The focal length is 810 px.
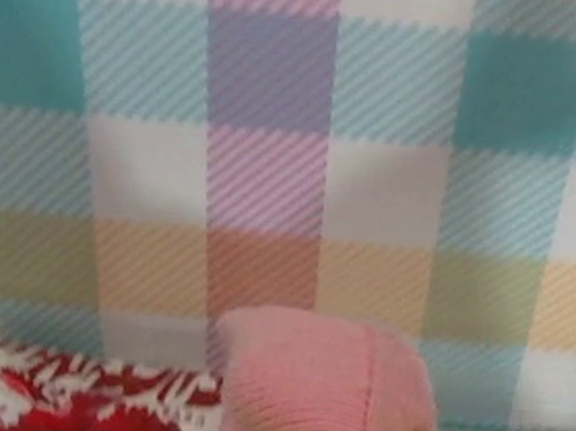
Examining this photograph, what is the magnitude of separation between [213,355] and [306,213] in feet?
0.530

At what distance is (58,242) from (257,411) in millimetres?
581

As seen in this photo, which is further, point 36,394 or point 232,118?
point 36,394

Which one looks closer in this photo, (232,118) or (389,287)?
(232,118)

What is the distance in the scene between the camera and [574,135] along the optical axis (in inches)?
21.89

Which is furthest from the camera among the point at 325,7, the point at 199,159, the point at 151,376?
the point at 151,376

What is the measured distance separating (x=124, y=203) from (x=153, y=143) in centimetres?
5.7

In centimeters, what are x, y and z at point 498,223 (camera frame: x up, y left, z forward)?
(-0.6, -15.8, 59.9)

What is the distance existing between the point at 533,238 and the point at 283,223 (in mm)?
189

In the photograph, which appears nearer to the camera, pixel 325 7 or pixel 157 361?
pixel 325 7

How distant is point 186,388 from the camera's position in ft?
2.123

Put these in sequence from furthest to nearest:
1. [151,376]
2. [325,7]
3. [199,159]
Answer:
[151,376], [199,159], [325,7]

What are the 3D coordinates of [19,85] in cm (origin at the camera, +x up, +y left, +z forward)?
(9.2, 18.8, 58.1)

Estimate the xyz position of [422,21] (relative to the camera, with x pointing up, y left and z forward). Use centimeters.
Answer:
(12.8, -8.9, 52.6)

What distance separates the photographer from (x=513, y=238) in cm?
60.4

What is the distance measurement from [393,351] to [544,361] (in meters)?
0.610

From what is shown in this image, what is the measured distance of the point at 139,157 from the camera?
60.1cm

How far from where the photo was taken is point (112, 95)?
57.8 cm

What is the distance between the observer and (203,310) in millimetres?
668

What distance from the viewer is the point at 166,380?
2.146 feet

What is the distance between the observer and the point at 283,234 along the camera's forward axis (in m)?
0.622

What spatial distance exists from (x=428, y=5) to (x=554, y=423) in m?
0.390

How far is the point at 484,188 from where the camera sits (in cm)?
58.5
